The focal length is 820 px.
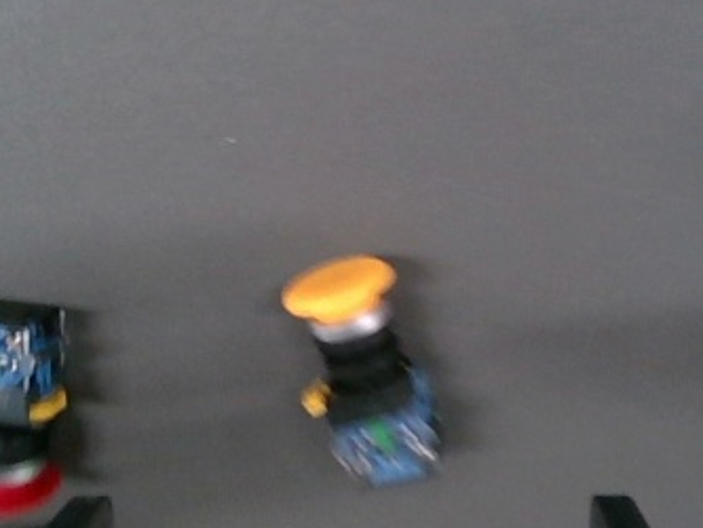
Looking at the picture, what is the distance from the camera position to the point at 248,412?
33.1 centimetres

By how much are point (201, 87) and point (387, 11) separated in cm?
7.2

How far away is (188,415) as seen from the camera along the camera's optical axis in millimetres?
335

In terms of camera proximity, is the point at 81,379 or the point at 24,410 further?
the point at 81,379

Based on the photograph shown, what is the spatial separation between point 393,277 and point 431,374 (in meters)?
0.041

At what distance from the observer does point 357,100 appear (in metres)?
0.288

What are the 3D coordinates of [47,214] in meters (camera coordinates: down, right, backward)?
(-0.019, -0.116, -0.317)

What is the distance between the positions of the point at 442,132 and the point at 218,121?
0.266ft

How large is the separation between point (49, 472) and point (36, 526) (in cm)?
4.0

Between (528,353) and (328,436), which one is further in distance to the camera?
(328,436)

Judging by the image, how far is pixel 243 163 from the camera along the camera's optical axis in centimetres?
30.1

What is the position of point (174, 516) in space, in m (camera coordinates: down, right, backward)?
(0.106, -0.074, -0.350)

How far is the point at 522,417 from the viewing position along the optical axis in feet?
1.033

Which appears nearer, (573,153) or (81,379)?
(573,153)

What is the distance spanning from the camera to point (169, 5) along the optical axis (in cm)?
28.7

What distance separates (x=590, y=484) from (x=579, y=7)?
181 mm

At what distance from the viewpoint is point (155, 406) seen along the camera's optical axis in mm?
335

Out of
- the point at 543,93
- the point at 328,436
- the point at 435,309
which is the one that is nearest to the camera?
the point at 543,93

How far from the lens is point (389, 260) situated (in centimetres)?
30.4

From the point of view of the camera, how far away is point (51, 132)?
30.7 cm

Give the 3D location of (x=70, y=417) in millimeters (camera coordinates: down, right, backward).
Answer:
(63, -115, -342)

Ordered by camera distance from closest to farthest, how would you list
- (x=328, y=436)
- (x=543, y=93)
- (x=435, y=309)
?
(x=543, y=93) → (x=435, y=309) → (x=328, y=436)

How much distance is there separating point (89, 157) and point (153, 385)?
0.094 m
